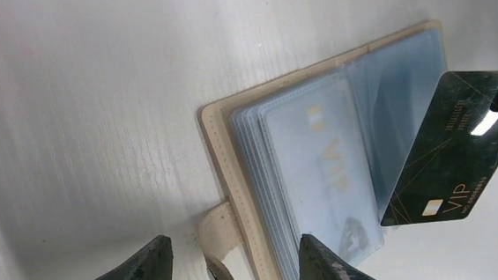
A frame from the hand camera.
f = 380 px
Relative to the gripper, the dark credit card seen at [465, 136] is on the right.
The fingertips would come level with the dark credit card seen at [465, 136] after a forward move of five centimetres.
